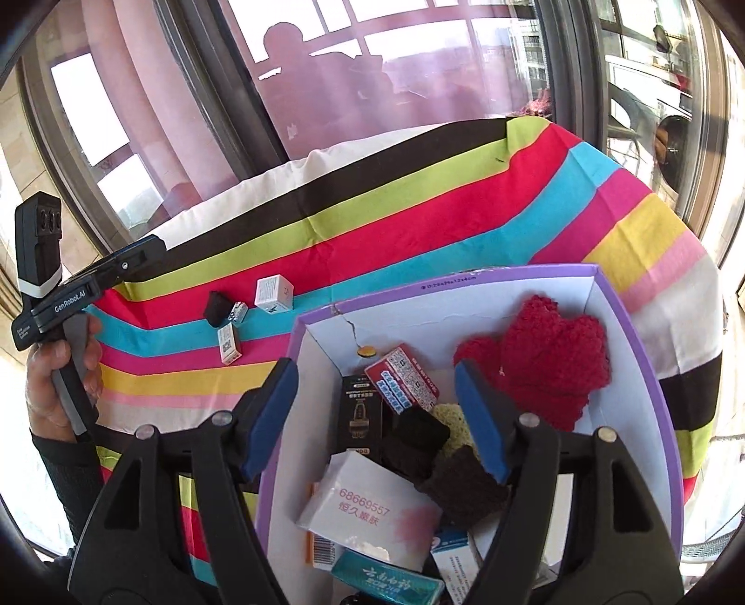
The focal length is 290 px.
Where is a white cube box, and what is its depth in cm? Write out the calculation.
Position in the image: (274, 292)
Edge pixels: (274, 275), (274, 313)
Size in pixels = 313 - 275 = 38 px
Actual size: about 5.4 cm
Distance from the camera = focal length * actual size / size in pixels = 290 * 5.4 / 38 = 41.2 cm
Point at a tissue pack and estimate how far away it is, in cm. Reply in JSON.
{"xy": [368, 507], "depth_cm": 14.3}
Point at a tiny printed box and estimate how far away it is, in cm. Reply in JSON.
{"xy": [238, 313], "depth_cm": 41.5}
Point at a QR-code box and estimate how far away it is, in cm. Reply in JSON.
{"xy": [228, 343], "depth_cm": 36.9}
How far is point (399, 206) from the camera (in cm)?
36.4
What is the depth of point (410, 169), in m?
0.34
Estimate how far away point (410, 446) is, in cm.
18.1
